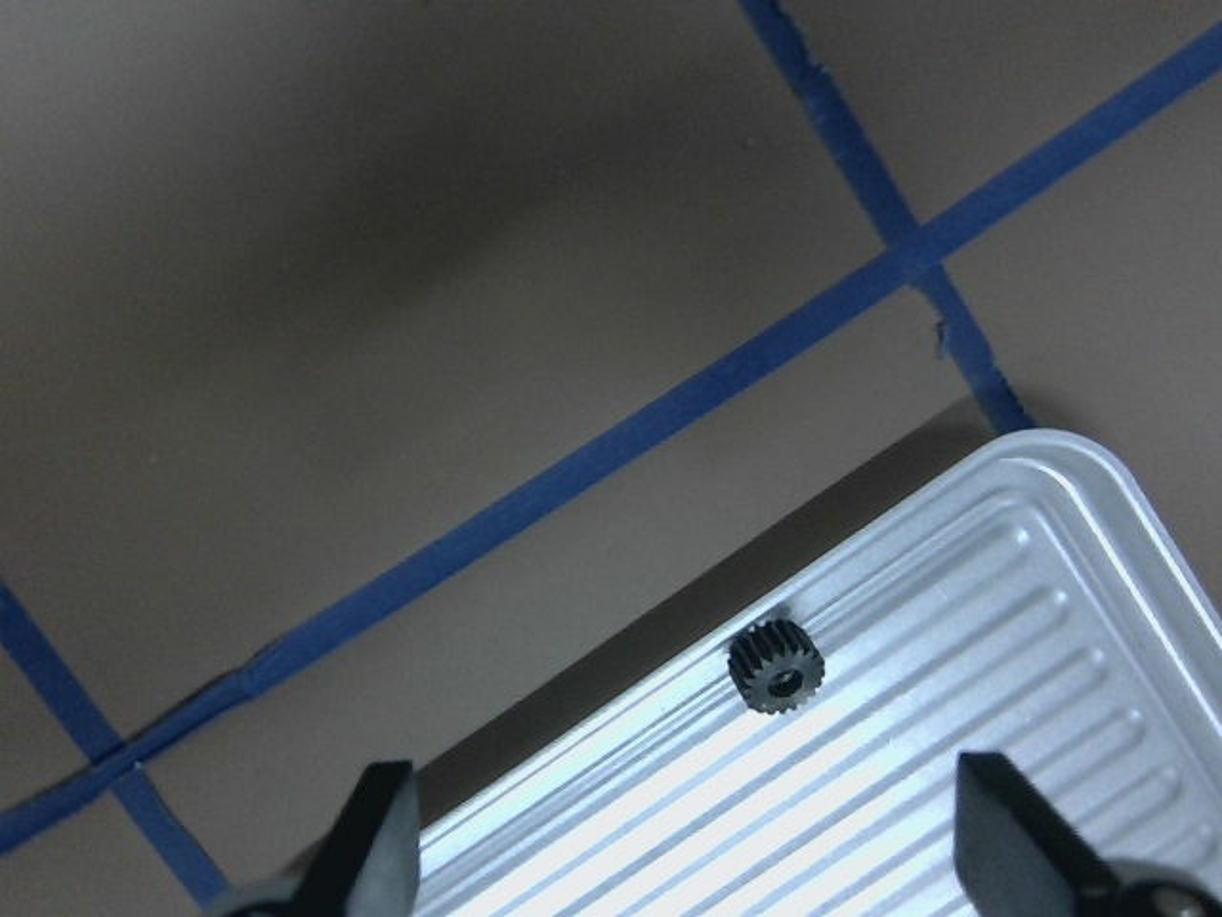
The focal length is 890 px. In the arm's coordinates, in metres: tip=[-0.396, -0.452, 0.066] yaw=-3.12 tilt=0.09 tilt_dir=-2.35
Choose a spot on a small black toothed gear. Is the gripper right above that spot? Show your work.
Small black toothed gear: at (774, 658)
Spot straight below the gripper: (646, 676)
Error right in the picture: about 0.029 m
Error up in the picture: about 0.007 m
Picture right, in the arm's axes = (cos(yaw), sin(yaw)) = (cos(-3.12), sin(-3.12)) = (-1.000, -0.022)
Picture up, in the arm's axes = (-sin(yaw), cos(yaw)) = (0.022, -1.000)
Move = error right * picture right + error up * picture up = 0.029 * (-1.000, -0.022) + 0.007 * (0.022, -1.000) = (-0.029, -0.008) m
Target = tip + move = (-0.396, -0.452) + (-0.029, -0.008) = (-0.425, -0.460) m
Distance to move = sqrt((-0.029)^2 + (-0.008)^2) = 0.030 m
Lined up (within 0.02 m)? 0.030 >= 0.02, so no
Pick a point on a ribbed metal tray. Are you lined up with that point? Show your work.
Ribbed metal tray: at (1020, 612)
Spot straight below the gripper: (646, 676)
Error right in the picture: about 0.098 m
Error up in the picture: about 0.012 m
Picture right, in the arm's axes = (cos(yaw), sin(yaw)) = (cos(-3.12), sin(-3.12)) = (-1.000, -0.022)
Picture up, in the arm's axes = (-sin(yaw), cos(yaw)) = (0.022, -1.000)
Move = error right * picture right + error up * picture up = 0.098 * (-1.000, -0.022) + 0.012 * (0.022, -1.000) = (-0.098, -0.014) m
Target = tip + move = (-0.396, -0.452) + (-0.098, -0.014) = (-0.494, -0.466) m
Distance to move = sqrt((-0.098)^2 + (-0.014)^2) = 0.099 m
Lined up (within 0.02 m)? 0.099 >= 0.02, so no
